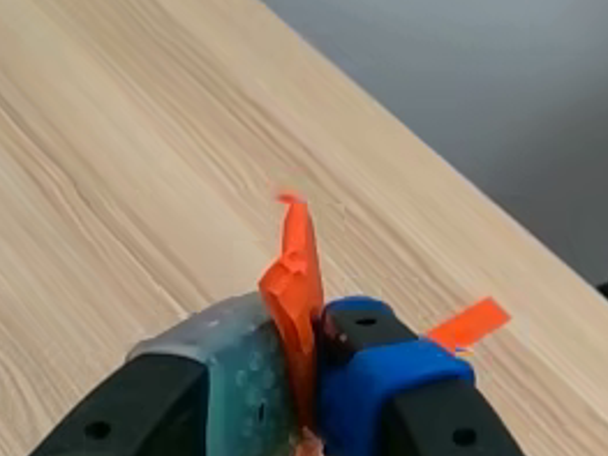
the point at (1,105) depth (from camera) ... 59 cm
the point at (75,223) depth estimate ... 52 cm
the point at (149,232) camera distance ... 53 cm
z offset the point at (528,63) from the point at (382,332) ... 87 cm
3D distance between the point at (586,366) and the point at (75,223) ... 30 cm
